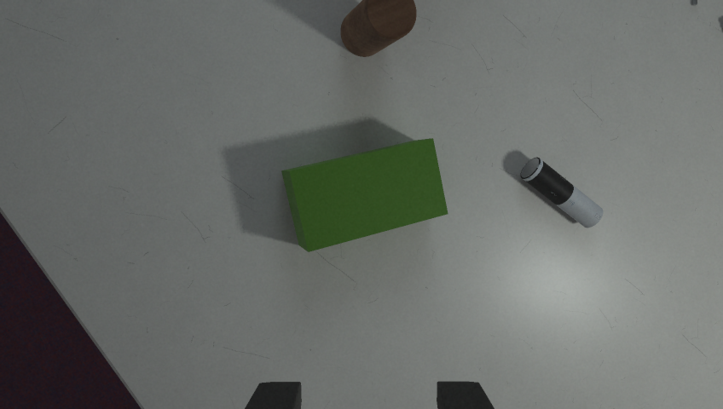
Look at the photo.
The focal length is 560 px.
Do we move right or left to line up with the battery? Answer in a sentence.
In the photo, the battery is found to the right of the gripper.
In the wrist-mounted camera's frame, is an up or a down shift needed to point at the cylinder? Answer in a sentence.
To aim directly at the cylinder, the end effector must shift, in its own camera frame, up.
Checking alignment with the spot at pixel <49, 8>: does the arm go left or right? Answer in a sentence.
From the hand's current position, the spot at pixel <49, 8> is to the left.
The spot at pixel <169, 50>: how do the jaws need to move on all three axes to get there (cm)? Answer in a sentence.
Expressed in the hand's own frame, the displacement to the spot at pixel <169, 50> is 11.6 cm left, 7.4 cm up and 25.3 cm forward.
